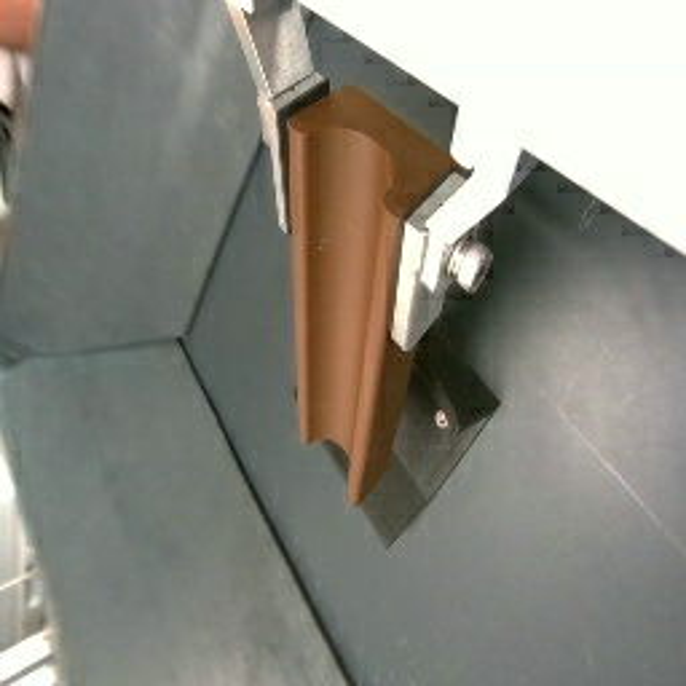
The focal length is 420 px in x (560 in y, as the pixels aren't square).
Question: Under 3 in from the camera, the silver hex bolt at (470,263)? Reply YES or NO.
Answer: NO

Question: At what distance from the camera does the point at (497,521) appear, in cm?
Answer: About 28.6 cm

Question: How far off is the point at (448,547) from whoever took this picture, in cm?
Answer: About 30.8 cm

